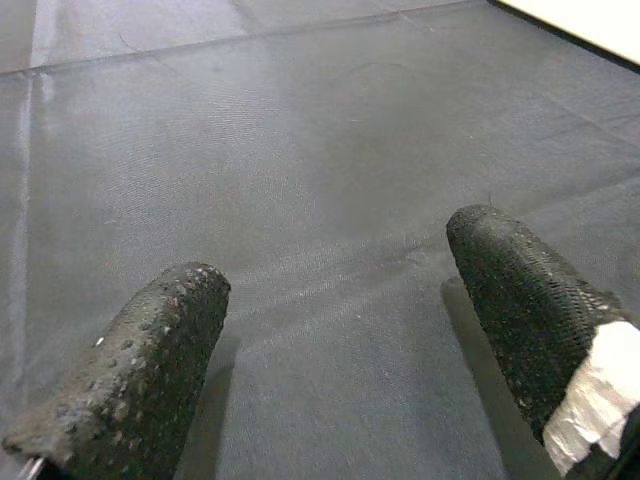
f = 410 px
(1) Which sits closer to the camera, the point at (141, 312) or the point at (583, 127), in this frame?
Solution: The point at (141, 312)
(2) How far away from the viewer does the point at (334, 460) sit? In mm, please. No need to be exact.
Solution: About 96 millimetres
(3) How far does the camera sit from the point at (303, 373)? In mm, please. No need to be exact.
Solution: About 112 millimetres
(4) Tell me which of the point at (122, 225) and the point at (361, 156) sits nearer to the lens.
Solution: The point at (122, 225)
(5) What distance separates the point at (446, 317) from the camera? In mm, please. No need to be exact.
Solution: About 125 millimetres
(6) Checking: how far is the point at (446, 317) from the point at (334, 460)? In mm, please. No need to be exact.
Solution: About 54 millimetres
